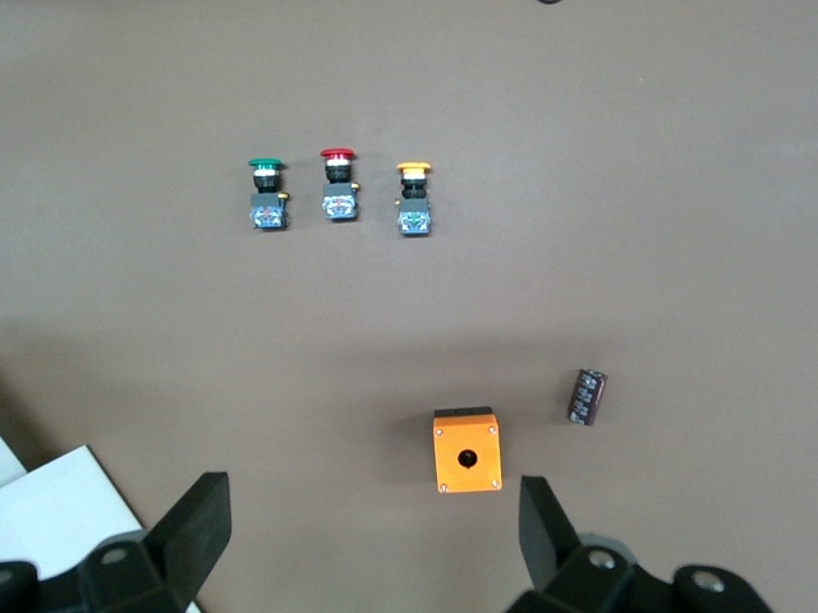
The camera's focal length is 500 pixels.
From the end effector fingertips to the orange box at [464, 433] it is forty centimetres.
